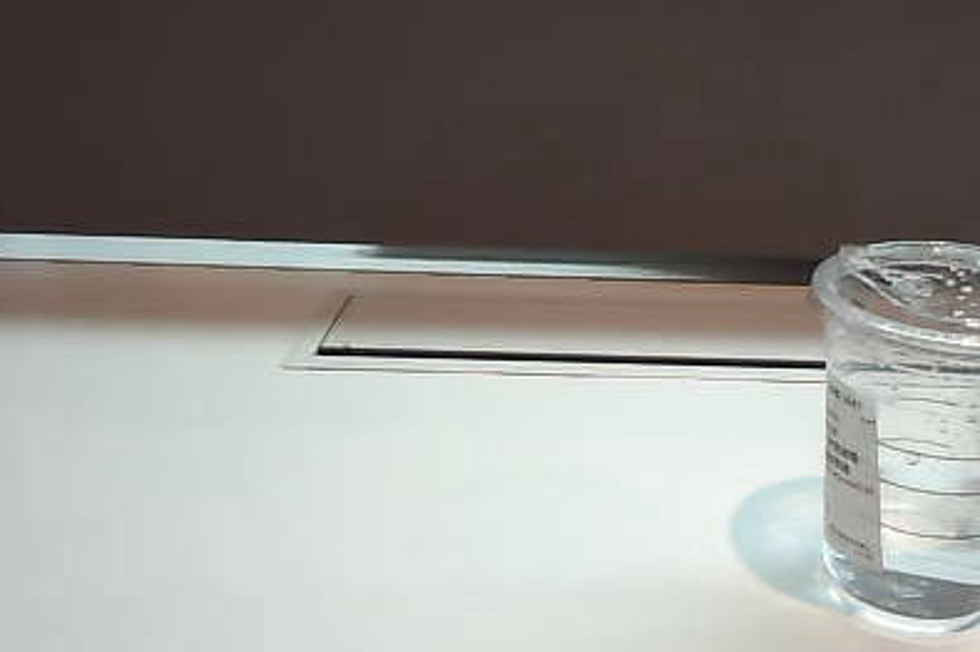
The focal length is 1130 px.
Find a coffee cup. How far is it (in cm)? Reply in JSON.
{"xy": [938, 441], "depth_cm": 37.6}
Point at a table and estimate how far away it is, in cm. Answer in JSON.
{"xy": [202, 586], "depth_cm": 42.7}
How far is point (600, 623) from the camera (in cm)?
41.6
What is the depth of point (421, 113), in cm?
69.0
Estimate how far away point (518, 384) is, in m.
0.60
